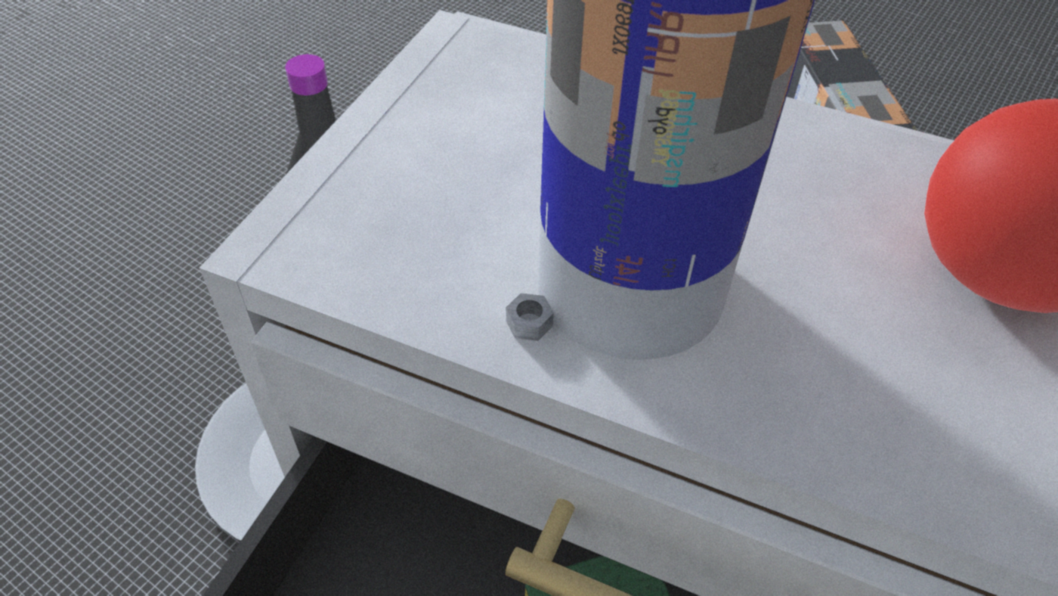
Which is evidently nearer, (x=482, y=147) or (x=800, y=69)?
(x=482, y=147)

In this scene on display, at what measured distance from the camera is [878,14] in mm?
1287

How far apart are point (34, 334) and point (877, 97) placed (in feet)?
2.680

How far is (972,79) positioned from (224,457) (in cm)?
106.9

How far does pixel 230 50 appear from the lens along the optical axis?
120.1cm

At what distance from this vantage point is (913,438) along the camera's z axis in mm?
306

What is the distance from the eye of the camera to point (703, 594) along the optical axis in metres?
0.349

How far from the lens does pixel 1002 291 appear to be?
318mm

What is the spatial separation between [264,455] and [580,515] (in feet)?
1.692

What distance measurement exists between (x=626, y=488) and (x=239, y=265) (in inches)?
7.05

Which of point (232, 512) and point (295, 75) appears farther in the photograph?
point (232, 512)

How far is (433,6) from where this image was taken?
1.282m

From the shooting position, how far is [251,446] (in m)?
0.790

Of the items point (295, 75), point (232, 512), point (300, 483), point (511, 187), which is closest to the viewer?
point (511, 187)

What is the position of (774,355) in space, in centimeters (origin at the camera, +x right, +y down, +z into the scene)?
(9.3, 2.2, 32.8)

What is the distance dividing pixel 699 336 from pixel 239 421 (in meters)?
0.583

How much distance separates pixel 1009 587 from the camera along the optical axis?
0.925 ft

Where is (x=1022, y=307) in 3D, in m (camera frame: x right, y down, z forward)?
(0.185, 0.004, 0.323)

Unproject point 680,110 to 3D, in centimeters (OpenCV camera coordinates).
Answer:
(4.2, -5.2, 23.8)

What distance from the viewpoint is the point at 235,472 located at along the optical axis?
0.769 meters

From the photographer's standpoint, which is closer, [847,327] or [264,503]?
[847,327]

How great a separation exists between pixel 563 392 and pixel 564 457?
25 mm

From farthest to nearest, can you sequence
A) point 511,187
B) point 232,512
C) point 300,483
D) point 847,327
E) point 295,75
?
point 232,512
point 295,75
point 300,483
point 511,187
point 847,327
